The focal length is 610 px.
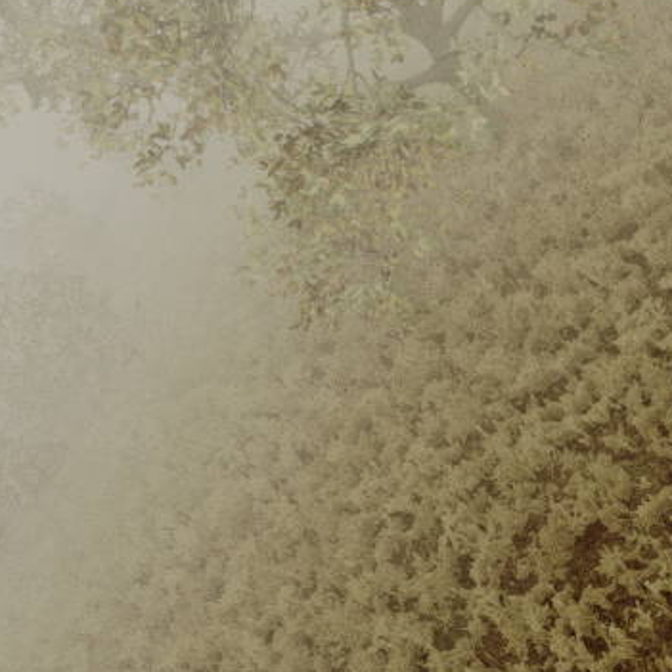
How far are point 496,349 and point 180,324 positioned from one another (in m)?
10.9

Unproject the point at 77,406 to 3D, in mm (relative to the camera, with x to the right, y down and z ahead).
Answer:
(-7774, 2237, 20129)

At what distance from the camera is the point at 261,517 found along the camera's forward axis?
10.5 meters

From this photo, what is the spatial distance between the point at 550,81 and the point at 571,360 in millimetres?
6041

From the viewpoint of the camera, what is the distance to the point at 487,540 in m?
6.62

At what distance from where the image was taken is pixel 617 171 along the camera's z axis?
27.3ft

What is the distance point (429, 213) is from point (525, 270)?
2.11 meters

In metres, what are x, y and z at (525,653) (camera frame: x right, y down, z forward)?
(1.97, 3.29, 5.99)

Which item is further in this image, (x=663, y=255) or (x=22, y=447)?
(x=22, y=447)

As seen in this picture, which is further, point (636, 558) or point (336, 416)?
point (336, 416)

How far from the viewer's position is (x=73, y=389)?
1980 cm

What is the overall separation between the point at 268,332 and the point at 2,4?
6.86m

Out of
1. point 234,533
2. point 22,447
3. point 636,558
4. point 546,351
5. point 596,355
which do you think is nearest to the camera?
point 636,558

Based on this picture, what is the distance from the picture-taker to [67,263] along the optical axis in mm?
26313

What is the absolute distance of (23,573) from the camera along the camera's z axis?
608 inches

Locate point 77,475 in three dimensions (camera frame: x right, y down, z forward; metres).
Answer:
(-6.39, 3.58, 16.47)

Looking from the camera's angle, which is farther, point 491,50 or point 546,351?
point 491,50

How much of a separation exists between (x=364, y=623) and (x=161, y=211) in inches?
863

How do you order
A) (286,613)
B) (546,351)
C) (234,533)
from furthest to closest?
1. (234,533)
2. (286,613)
3. (546,351)

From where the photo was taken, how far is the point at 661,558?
538 centimetres

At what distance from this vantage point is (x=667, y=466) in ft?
19.8

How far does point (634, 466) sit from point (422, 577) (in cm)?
292
